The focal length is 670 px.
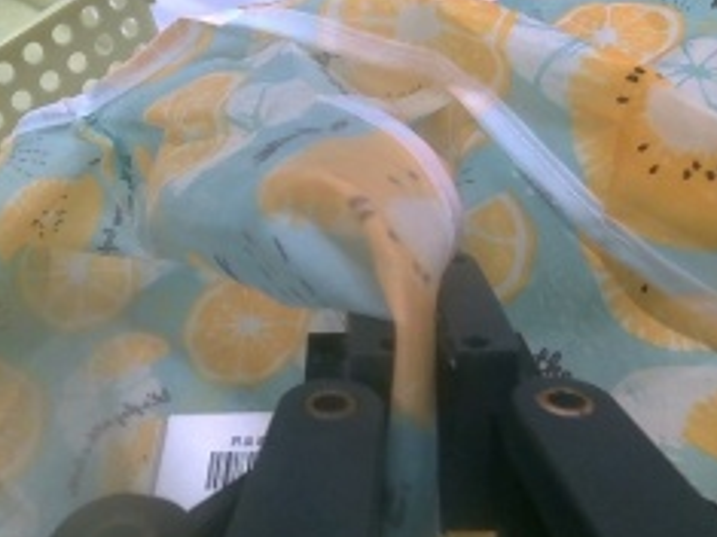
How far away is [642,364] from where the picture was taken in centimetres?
20.0

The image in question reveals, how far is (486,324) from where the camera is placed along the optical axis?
0.084 metres

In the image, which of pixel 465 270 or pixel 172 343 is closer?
pixel 465 270

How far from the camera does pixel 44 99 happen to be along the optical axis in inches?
11.38

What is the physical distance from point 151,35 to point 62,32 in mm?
46

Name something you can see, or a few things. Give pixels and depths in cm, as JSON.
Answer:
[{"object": "thin fabric", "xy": [373, 199], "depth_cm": 10.1}]

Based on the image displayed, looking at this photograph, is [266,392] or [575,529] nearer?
[575,529]

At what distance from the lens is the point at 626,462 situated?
0.200ft

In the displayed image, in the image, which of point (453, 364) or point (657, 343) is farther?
point (657, 343)

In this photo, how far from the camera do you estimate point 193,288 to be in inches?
10.80

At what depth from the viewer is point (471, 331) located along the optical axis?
0.083 metres

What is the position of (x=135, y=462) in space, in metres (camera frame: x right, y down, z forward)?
(-0.079, 0.069, 0.235)

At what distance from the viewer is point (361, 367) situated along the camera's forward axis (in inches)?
3.24

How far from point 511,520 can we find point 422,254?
39mm

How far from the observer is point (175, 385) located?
25.2 cm

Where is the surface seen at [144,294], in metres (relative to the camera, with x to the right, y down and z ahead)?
(-0.088, 0.011, 0.272)

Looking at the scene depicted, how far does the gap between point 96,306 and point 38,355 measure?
0.028m

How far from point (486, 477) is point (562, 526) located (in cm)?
2.2
